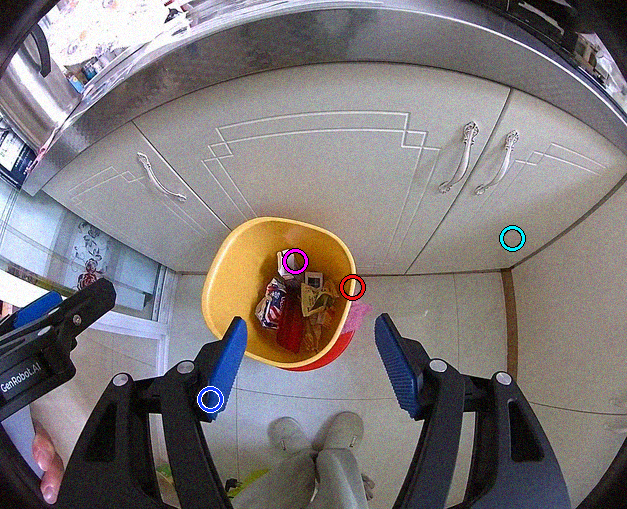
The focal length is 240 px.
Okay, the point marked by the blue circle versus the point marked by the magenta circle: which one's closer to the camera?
It looks like the point marked by the blue circle is nearer.
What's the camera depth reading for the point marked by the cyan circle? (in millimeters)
The point marked by the cyan circle sits about 426 mm away.
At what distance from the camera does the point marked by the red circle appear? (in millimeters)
Looks like 316 mm.
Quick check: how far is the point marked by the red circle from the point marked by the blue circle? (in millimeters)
About 267 mm.
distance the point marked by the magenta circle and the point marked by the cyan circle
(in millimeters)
That's roughly 510 mm.
